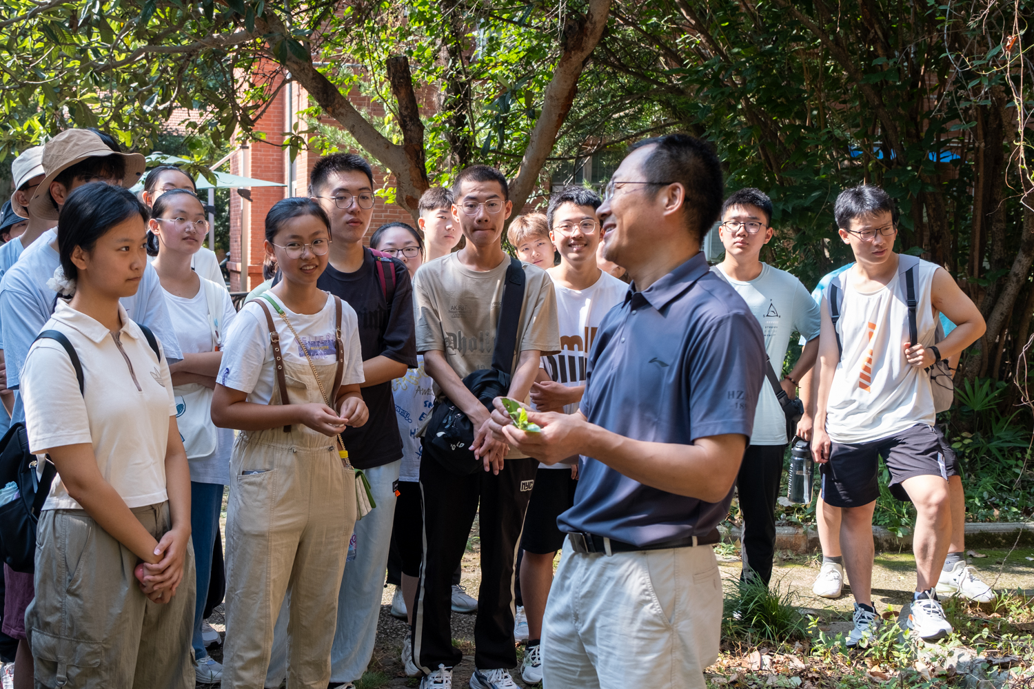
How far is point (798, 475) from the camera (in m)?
4.805
